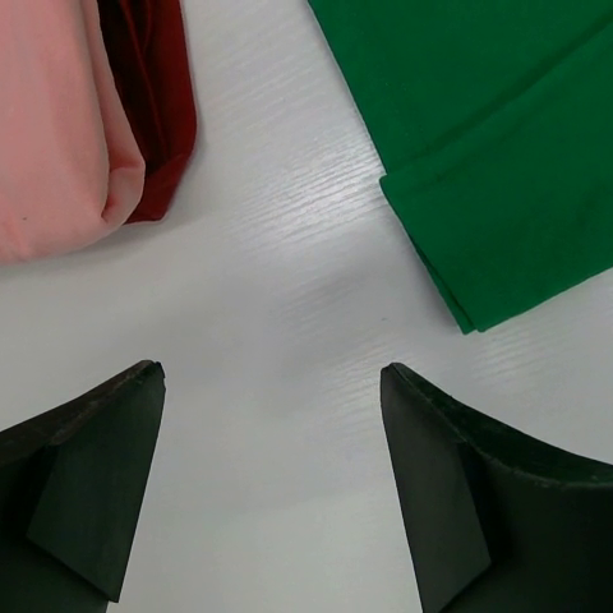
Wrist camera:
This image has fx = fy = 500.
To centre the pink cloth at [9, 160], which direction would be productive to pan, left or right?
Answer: left
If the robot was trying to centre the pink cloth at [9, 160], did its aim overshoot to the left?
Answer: no
